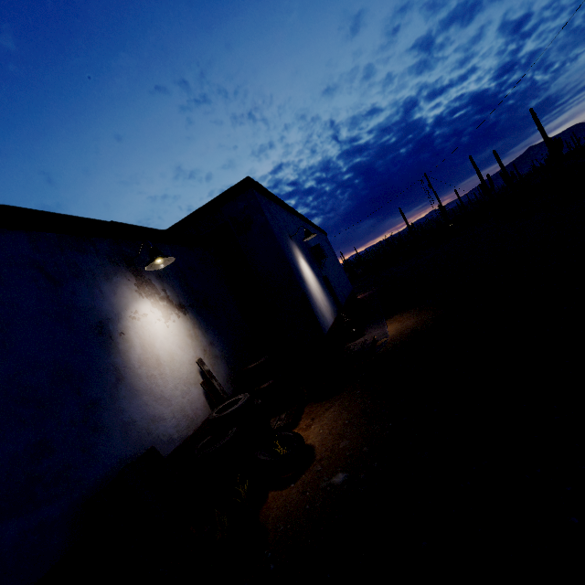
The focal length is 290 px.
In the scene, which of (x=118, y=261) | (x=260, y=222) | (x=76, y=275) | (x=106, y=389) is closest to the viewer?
(x=106, y=389)

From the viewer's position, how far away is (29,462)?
2.53 m

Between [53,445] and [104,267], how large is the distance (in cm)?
234

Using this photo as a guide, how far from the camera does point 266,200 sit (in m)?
7.99

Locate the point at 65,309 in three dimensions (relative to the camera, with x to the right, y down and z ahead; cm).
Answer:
(-264, 20, 340)

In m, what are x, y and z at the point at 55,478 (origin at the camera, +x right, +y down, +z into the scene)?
(-2.13, 1.67, 2.63)

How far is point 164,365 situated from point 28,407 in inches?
68.0

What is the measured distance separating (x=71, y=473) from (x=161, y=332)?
6.98 ft

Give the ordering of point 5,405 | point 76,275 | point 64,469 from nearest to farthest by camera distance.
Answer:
1. point 5,405
2. point 64,469
3. point 76,275

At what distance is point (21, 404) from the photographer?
2.65 meters

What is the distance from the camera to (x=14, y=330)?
9.37ft

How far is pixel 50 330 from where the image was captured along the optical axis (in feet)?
10.3

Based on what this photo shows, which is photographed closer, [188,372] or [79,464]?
[79,464]

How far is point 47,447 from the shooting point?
2.68 metres

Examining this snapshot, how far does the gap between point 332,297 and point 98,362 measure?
8.03 metres

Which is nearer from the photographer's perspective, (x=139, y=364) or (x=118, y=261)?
(x=139, y=364)

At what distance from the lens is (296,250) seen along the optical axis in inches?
338

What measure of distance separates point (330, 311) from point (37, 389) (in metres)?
7.24

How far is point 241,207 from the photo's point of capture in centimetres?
725

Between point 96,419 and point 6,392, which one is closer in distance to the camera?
point 6,392

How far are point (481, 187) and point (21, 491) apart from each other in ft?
166

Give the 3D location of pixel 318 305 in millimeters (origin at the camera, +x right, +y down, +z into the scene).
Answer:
(704, 358, 7902)

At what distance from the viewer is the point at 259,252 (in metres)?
7.25
